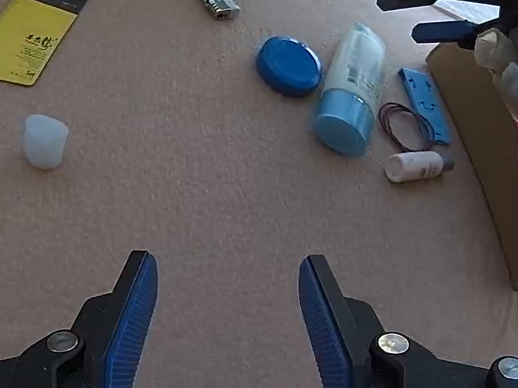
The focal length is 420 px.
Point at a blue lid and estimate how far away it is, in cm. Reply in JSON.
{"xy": [287, 65], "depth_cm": 28.9}
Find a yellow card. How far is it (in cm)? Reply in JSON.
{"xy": [29, 29], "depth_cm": 24.1}
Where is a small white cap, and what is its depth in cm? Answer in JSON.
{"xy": [44, 133], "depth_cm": 18.5}
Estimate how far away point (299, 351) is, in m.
0.204
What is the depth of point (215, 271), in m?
0.212
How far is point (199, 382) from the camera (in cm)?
17.9
